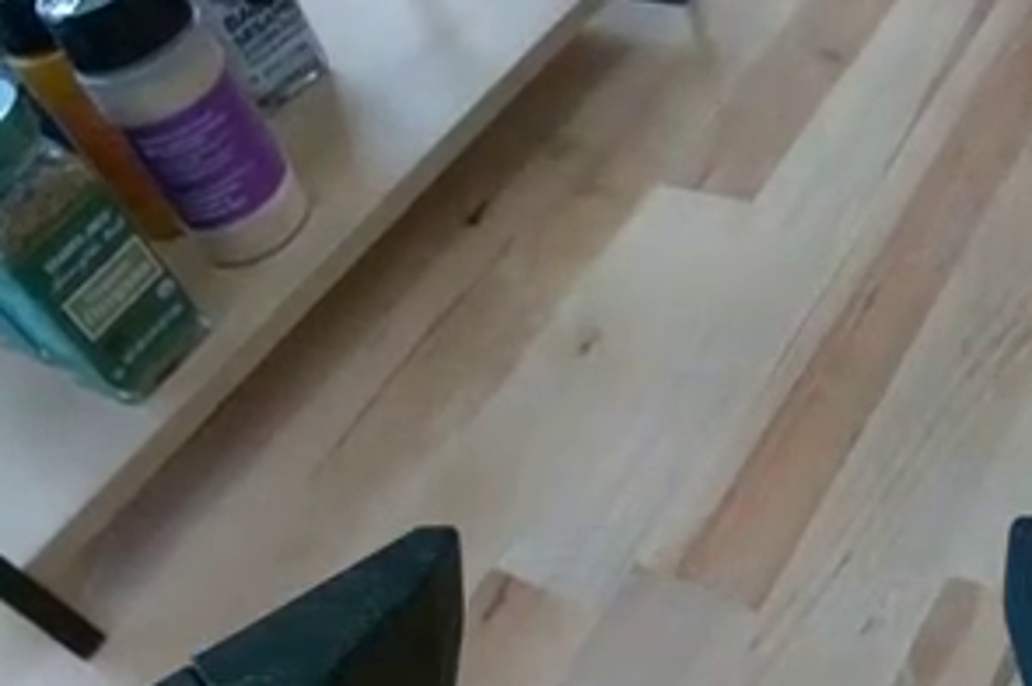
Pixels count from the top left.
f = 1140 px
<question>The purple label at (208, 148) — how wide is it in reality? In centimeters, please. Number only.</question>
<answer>4.2</answer>
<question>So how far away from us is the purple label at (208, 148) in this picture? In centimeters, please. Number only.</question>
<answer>40.0</answer>
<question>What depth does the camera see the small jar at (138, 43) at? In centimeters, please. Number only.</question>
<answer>37.0</answer>
